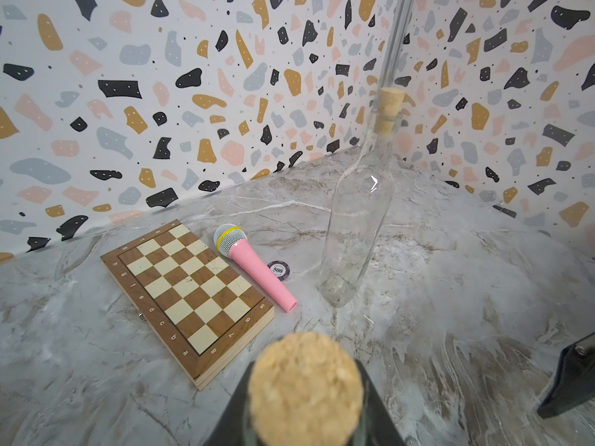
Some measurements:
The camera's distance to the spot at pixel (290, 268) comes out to 422 mm.
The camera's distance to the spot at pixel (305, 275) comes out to 415 mm.
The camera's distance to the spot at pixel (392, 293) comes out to 401 mm.
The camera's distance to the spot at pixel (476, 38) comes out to 575 mm.
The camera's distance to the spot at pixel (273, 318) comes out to 353 mm.
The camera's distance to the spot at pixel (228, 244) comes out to 395 mm.
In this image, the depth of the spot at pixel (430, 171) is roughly 753 mm.
